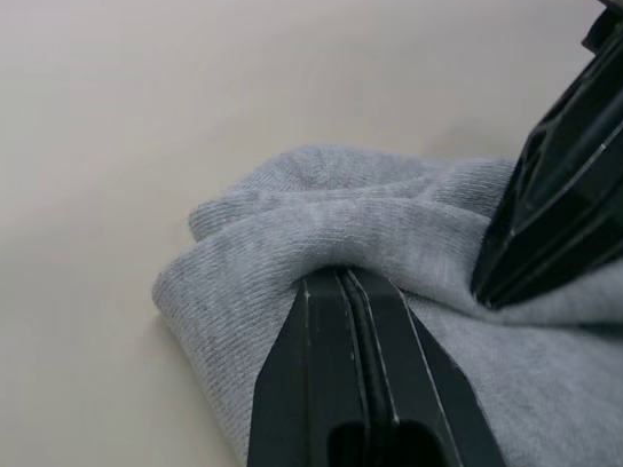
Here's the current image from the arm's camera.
So how far away from us is the point at column 331, row 315 in this picture (m)? A rough figure will do.
~0.07 metres
So how far away from us is the point at column 209, row 378 in this picture (m)? A rough figure will do.
~0.09 metres
So how far away from us is the point at column 237, row 448 in this picture (m)? A rough figure will do.
~0.08 metres
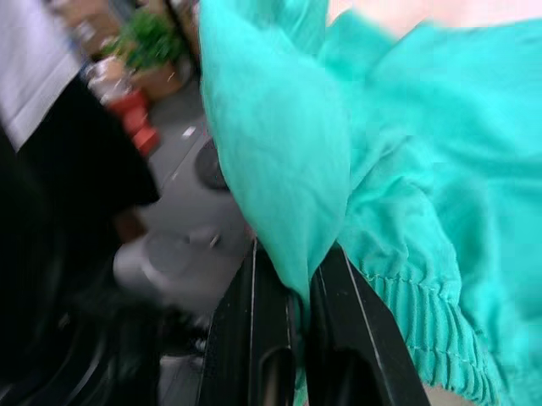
So how far away from us is the point at column 219, row 323 in this picture (m)? A rough figure will do.
~0.06 metres
So how far away from us is the point at column 252, row 107 in this picture (m)? A rough figure will do.
~0.08 metres
So how far away from us is the point at column 316, row 164 in this picture (m)? A rough figure will do.
~0.07 metres
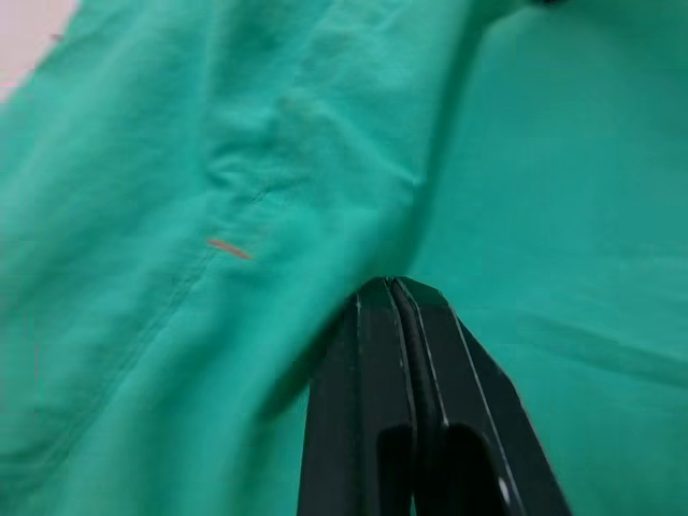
So how far away from us is the point at column 130, row 326 in this picture (m)? A rough figure will do.
~0.08 metres
So how far away from us is the point at column 538, row 306 in this picture (m)? A rough figure will do.
~0.09 metres
So how far away from us is the point at column 514, row 402 in this picture (m)? A rough figure will do.
~0.06 metres
